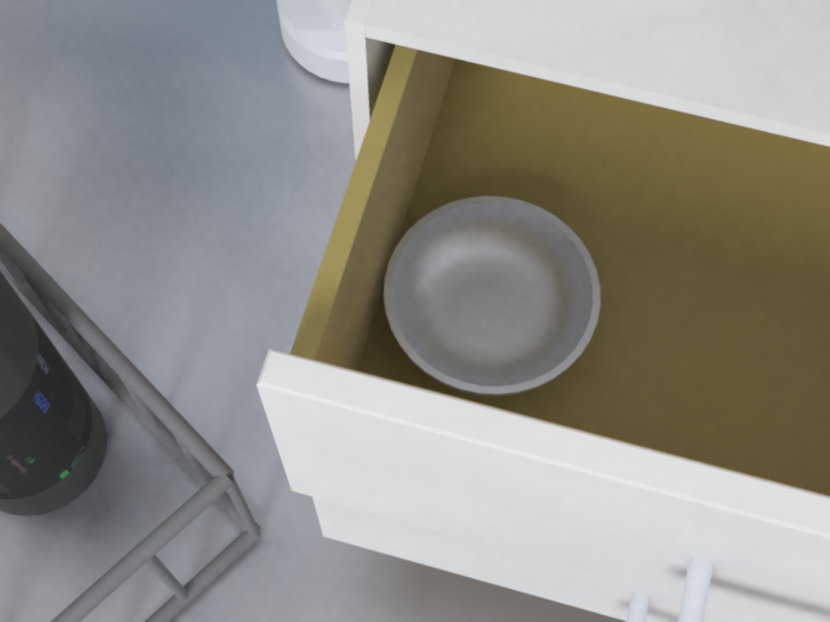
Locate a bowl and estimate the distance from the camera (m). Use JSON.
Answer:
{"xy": [492, 296], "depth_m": 0.507}

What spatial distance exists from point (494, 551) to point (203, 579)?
0.833 ft

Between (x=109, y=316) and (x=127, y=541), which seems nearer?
(x=127, y=541)

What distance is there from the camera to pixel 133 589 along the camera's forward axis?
28.96 inches

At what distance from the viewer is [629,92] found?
40.2 centimetres

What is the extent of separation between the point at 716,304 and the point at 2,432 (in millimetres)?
357

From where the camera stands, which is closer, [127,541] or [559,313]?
[559,313]

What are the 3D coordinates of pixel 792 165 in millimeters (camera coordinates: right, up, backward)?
(162, 63, -536)

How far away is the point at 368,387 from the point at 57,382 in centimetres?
34.2

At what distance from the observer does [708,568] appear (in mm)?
405

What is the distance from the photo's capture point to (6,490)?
2.293ft

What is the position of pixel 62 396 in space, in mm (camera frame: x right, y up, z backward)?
(-190, -46, -673)

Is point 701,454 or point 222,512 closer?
point 701,454

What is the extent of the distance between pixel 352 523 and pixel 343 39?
400 mm

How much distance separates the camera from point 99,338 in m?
0.656

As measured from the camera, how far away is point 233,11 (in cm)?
89.8

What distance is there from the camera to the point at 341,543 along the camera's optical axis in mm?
747

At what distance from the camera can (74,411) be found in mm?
697
